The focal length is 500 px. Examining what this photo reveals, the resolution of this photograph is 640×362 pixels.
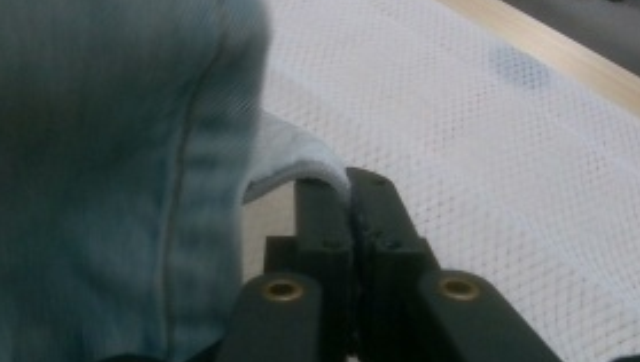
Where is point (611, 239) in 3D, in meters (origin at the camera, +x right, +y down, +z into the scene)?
(0.167, 0.034, 0.296)

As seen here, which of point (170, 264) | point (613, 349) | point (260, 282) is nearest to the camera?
point (260, 282)

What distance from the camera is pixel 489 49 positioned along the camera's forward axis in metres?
0.38

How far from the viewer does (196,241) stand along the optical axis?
10.3 centimetres

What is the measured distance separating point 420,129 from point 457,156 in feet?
0.09

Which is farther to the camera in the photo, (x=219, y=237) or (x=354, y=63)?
(x=354, y=63)

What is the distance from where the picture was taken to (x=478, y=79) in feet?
1.18

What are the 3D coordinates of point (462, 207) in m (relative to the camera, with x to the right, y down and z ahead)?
(0.080, 0.015, 0.286)

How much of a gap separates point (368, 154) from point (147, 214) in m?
0.20

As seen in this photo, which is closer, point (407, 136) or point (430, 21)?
point (407, 136)

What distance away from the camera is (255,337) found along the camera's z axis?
62 mm

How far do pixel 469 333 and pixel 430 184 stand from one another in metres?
0.23

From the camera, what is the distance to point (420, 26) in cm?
38.3

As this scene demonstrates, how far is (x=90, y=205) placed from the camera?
0.10m

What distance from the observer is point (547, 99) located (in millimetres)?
361

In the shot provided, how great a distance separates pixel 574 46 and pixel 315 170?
38.4 centimetres

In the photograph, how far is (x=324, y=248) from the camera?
0.269 feet

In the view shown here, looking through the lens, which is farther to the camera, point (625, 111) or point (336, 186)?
point (625, 111)

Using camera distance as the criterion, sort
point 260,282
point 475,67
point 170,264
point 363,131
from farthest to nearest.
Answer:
1. point 475,67
2. point 363,131
3. point 170,264
4. point 260,282

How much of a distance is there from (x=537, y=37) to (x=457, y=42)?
79mm

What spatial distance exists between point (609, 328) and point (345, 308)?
231mm

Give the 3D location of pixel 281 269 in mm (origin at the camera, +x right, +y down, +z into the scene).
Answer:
(-7, 15, 87)

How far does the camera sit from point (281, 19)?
1.157ft
